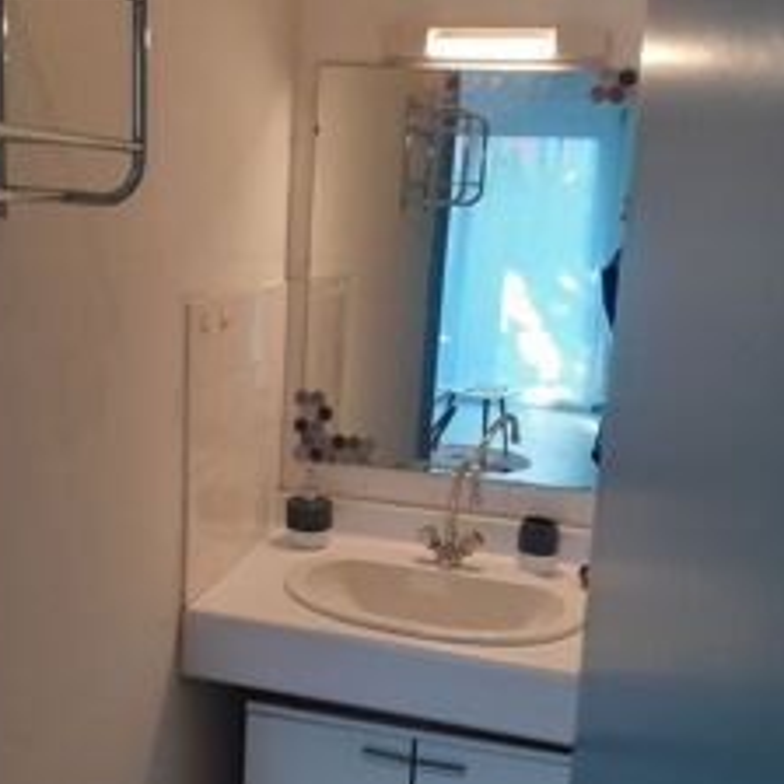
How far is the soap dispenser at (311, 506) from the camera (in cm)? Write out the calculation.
Opposite edges: (309, 464), (309, 548)
True span ≈ 17.7 cm
Span in pixels = 548 − 464 = 84 px
Focal length ≈ 1170 px
Depth = focal length × true span / span in pixels = 1170 × 17.7 / 84 = 246.5 cm
